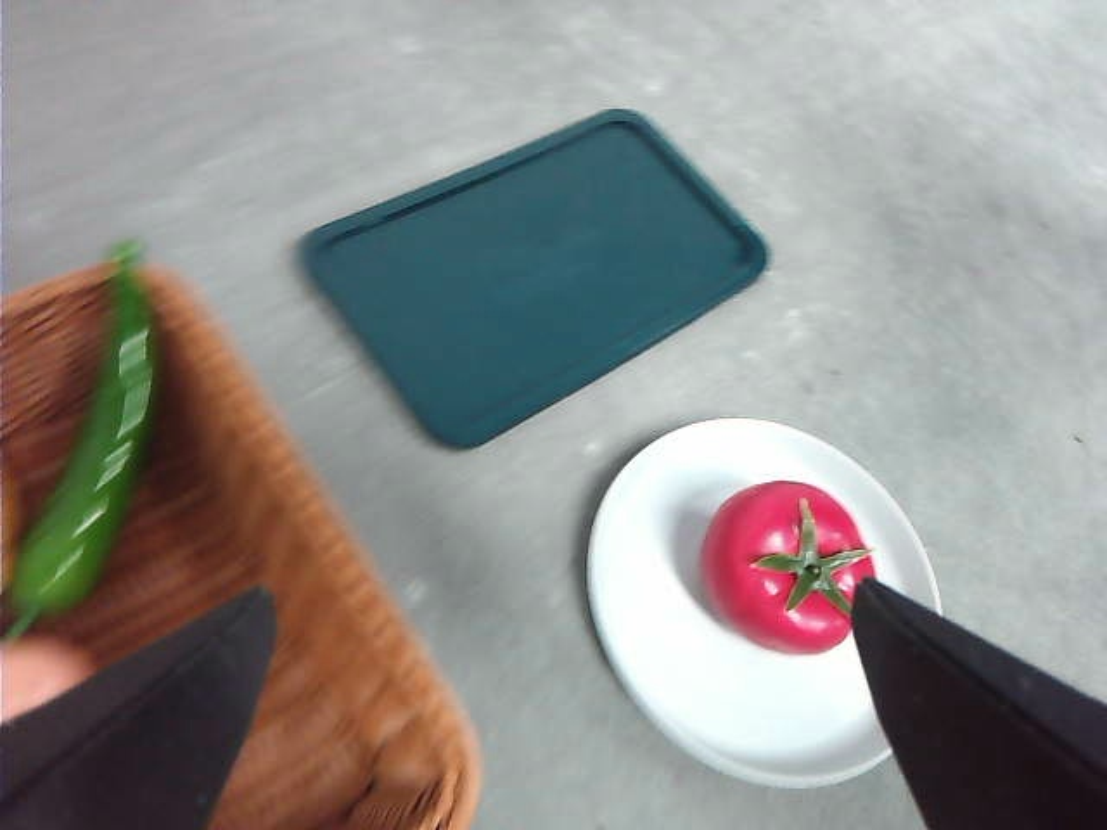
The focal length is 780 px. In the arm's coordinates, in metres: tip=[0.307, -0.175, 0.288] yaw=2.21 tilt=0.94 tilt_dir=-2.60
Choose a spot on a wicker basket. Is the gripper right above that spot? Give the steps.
Wicker basket: pixel (358, 742)
Where the gripper would land: (486, 813)
Offset right in the image ≈ -0.057 m
Offset up in the image ≈ 0.025 m
Image right, in the arm's axes = (cos(yaw), sin(yaw)) = (cos(2.21), sin(2.21)) = (-0.597, 0.803)
Image up, in the arm's axes = (-sin(yaw), cos(yaw)) = (-0.803, -0.597)
Move = offset right × image right + offset up × image up = -0.057 × (-0.597, 0.803) + 0.025 × (-0.803, -0.597) = (0.014, -0.061) m
Target = tip + move = (0.307, -0.175) + (0.014, -0.061) = (0.321, -0.236) m
Distance to move = √(0.014² + (-0.061)²) = 0.063 m
Lined up (within 0.02 m)? 0.063 ≥ 0.02, so no
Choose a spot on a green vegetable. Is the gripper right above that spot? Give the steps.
Green vegetable: pixel (66, 545)
Where the gripper would land: (486, 813)
Offset right in the image ≈ -0.179 m
Offset up in the image ≈ 0.091 m
Image right, in the arm's axes = (cos(yaw), sin(yaw)) = (cos(2.21), sin(2.21)) = (-0.597, 0.803)
Image up, in the arm's axes = (-sin(yaw), cos(yaw)) = (-0.803, -0.597)
Move = offset right × image right + offset up × image up = -0.179 × (-0.597, 0.803) + 0.091 × (-0.803, -0.597) = (0.034, -0.198) m
Target = tip + move = (0.307, -0.175) + (0.034, -0.198) = (0.341, -0.373) m
Distance to move = √(0.034² + (-0.198)²) = 0.201 m
Lined up (within 0.02 m)? 0.201 ≥ 0.02, so no
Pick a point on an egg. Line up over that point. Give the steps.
Egg: pixel (40, 666)
Where the gripper would land: (486, 813)
Offset right in the image ≈ -0.172 m
Offset up in the image ≈ 0.040 m
Image right, in the arm's axes = (cos(yaw), sin(yaw)) = (cos(2.21), sin(2.21)) = (-0.597, 0.803)
Image up, in the arm's axes = (-sin(yaw), cos(yaw)) = (-0.803, -0.597)
Move = offset right × image right + offset up × image up = -0.172 × (-0.597, 0.803) + 0.040 × (-0.803, -0.597) = (0.071, -0.162) m
Target = tip + move = (0.307, -0.175) + (0.071, -0.162) = (0.378, -0.337) m
Distance to move = √(0.071² + (-0.162)²) = 0.177 m
Lined up before the move (within 0.02 m)? 0.177 ≥ 0.02, so no
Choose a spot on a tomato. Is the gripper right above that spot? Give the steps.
Tomato: pixel (786, 561)
Where the gripper would land: (486, 813)
Offset right in the image ≈ 0.130 m
Offset up in the image ≈ 0.099 m
Image right, in the arm's axes = (cos(yaw), sin(yaw)) = (cos(2.21), sin(2.21)) = (-0.597, 0.803)
Image up, in the arm's axes = (-sin(yaw), cos(yaw)) = (-0.803, -0.597)
Move = offset right × image right + offset up × image up = 0.130 × (-0.597, 0.803) + 0.099 × (-0.803, -0.597) = (-0.157, 0.045) m
Target = tip + move = (0.307, -0.175) + (-0.157, 0.045) = (0.150, -0.130) m
Distance to move = √((-0.157)² + 0.045²) = 0.163 m
Lined up (within 0.02 m)? 0.163 ≥ 0.02, so no
